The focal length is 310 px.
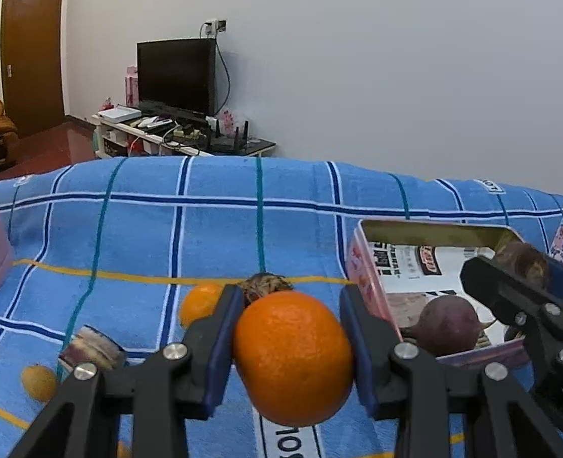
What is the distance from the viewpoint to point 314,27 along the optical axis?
3.905 ft

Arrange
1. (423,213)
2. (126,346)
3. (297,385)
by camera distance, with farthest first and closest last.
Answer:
1. (423,213)
2. (126,346)
3. (297,385)

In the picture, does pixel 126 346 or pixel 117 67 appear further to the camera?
pixel 117 67

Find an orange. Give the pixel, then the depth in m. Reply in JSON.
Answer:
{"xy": [293, 357], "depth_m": 0.082}

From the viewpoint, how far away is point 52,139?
2.802 m

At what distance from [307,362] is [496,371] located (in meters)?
0.054

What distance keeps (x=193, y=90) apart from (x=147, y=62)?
0.509m

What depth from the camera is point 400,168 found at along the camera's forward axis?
127.1 cm

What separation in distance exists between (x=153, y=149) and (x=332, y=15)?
1.227 m

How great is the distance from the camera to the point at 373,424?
159 millimetres

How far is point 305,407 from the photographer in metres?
0.080

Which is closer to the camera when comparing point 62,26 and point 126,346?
point 126,346

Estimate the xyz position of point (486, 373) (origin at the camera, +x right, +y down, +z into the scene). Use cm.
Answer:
(5.5, 4.0, 6.3)

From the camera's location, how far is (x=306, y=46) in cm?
125.8

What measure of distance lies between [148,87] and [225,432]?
84.45 inches

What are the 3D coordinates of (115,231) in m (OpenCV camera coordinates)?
(-0.159, 0.003, 0.265)

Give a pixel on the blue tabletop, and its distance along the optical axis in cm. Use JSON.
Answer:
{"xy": [149, 234], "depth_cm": 27.0}

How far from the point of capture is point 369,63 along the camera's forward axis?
114.1 cm

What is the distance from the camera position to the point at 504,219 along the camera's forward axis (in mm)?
319
